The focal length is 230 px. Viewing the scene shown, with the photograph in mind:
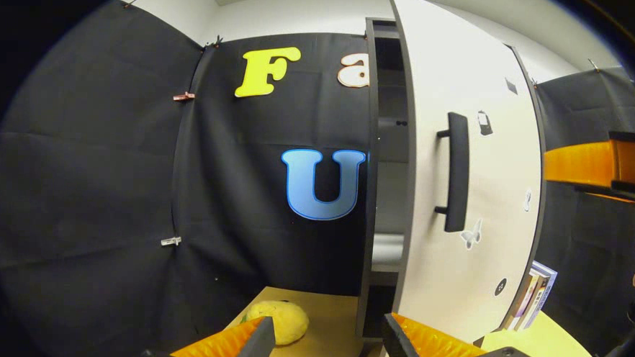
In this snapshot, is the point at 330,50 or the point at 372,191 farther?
the point at 330,50

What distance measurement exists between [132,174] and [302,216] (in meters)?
0.720

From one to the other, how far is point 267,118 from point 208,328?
1.232 m

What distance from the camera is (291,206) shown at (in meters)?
0.928

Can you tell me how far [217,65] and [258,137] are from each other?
0.527 metres

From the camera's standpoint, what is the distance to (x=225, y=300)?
947mm

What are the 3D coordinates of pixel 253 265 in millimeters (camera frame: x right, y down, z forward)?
(-299, 441, 945)

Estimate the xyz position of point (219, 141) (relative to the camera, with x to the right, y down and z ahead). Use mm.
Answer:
(-427, -196, 943)

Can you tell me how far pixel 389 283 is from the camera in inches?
16.67

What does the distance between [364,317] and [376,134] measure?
45.4 cm

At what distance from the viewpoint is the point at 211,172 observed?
0.948 meters

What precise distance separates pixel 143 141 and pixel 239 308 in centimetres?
100.0

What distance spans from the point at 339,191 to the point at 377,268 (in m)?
0.509

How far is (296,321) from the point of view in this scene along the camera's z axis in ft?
1.713

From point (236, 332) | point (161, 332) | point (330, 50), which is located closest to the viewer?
point (236, 332)

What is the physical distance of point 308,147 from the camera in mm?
933

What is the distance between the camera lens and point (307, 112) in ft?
3.086

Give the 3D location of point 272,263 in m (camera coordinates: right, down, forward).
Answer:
(-0.204, 0.422, 0.937)

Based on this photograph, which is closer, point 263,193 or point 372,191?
point 372,191

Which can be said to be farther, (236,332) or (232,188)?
(232,188)

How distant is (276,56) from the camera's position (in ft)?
3.132

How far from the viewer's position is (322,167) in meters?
0.920

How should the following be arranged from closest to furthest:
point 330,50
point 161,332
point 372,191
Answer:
1. point 372,191
2. point 161,332
3. point 330,50
